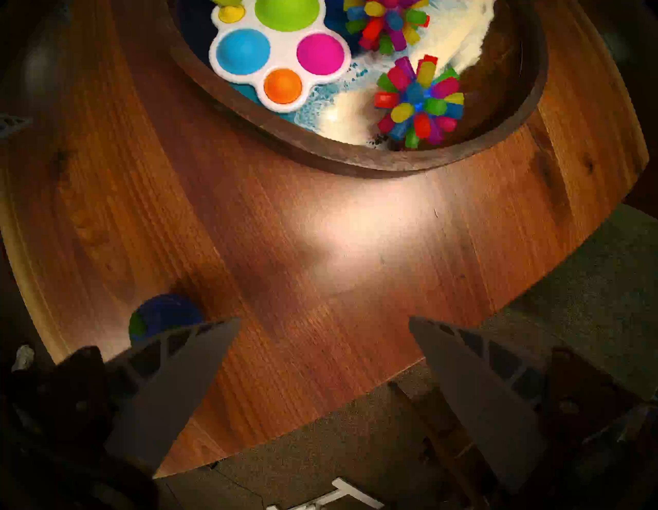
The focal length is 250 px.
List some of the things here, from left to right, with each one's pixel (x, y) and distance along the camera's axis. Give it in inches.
- white plastic frame: [283, 45]; 7.9 in
- colorful spiky ball: [388, 26]; 6.8 in
- colorful spiky ball: [421, 106]; 7.0 in
- brown wooden bowl: [507, 84]; 9.4 in

